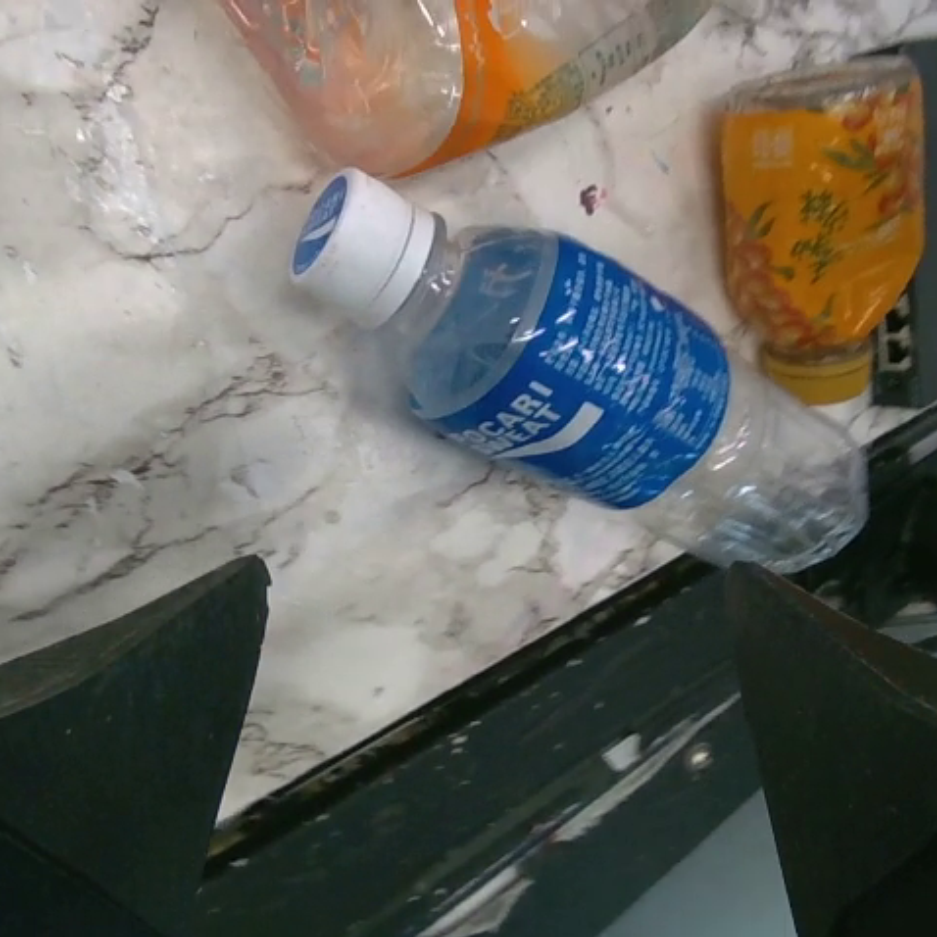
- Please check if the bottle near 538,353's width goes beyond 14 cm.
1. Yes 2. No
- 2
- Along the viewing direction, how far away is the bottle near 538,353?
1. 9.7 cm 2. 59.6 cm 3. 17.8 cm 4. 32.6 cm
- 3
